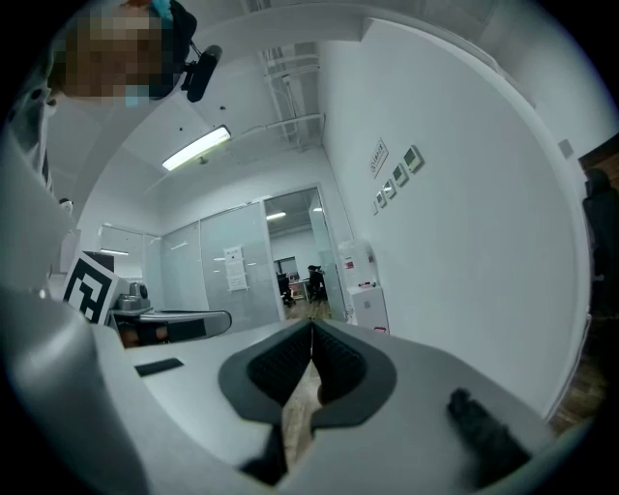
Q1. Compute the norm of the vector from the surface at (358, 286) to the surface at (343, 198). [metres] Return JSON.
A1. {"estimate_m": 1.153}

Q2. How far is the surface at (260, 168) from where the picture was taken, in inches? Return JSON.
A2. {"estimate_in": 91.6}

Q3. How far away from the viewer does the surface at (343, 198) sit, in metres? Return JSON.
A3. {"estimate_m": 1.845}

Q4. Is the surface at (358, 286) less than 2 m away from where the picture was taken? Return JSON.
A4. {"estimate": true}

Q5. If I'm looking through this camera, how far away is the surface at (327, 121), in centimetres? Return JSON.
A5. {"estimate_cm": 155.1}

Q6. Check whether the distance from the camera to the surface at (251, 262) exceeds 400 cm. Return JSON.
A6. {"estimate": false}

